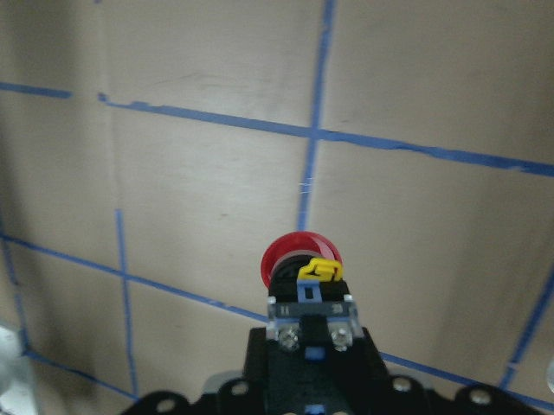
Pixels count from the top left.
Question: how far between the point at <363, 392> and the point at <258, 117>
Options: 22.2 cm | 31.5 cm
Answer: 31.5 cm

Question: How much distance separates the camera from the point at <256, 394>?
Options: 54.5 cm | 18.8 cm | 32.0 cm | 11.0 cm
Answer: 11.0 cm

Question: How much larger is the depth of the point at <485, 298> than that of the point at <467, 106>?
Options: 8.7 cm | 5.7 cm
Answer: 5.7 cm

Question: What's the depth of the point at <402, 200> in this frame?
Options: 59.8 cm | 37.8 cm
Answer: 37.8 cm

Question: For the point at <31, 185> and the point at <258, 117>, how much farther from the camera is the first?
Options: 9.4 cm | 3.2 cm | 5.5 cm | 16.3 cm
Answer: 16.3 cm

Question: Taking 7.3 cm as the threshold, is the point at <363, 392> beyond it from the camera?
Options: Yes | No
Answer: Yes

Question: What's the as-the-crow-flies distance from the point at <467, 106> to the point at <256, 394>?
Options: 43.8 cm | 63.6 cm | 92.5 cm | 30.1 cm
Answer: 30.1 cm

